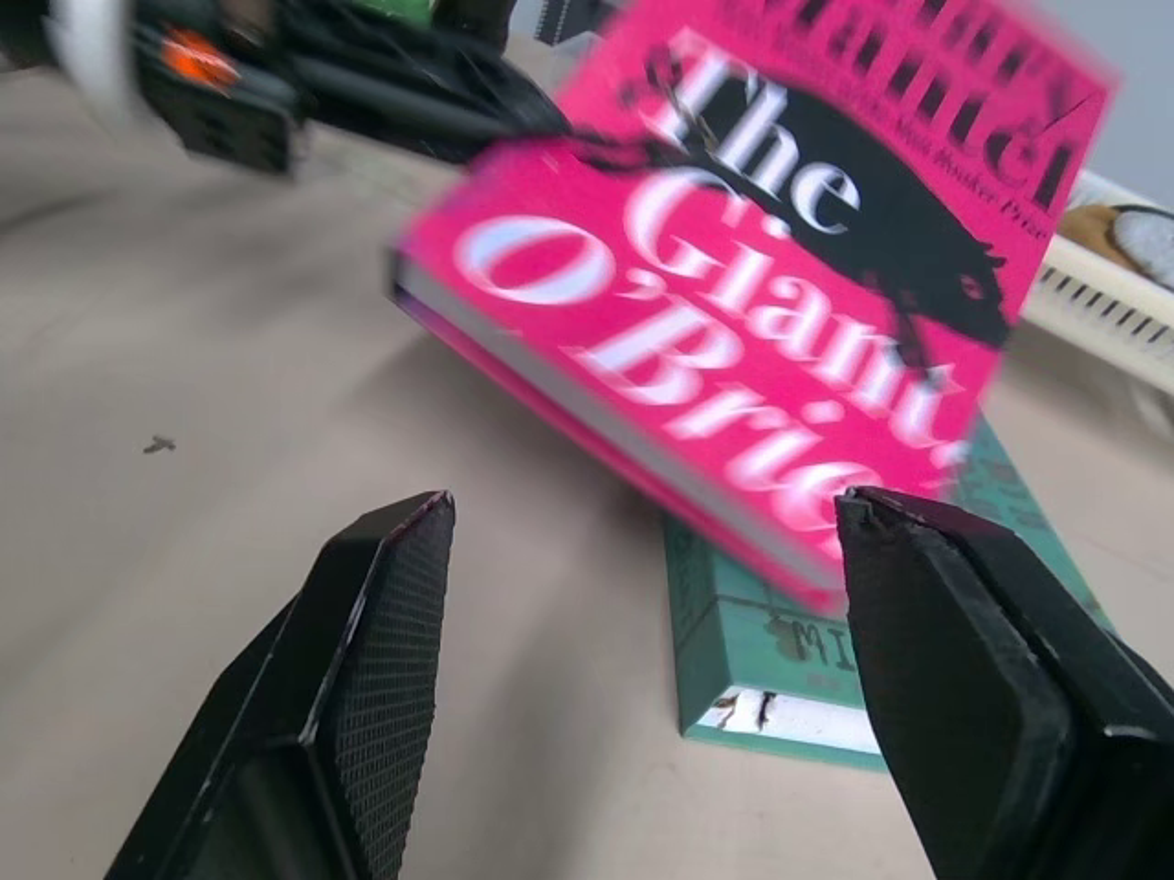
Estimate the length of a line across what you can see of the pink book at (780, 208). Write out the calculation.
True span ≈ 15.2 cm
Edges: (585, 64), (993, 367)
Apparent span = √((993 − 585)² + (367 − 64)²) = 508 px
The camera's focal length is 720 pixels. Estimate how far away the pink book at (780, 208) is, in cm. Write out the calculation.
Distance from the camera = focal length × true span ÷ apparent span = 720 × 15.2 ÷ 508 = 21.5 cm
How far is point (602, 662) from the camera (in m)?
0.217
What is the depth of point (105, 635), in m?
0.174
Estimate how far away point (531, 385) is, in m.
0.187
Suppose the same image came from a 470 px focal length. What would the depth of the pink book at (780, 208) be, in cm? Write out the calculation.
Distance from the camera = focal length × true span ÷ apparent span = 470 × 15.2 ÷ 508 = 14.1 cm
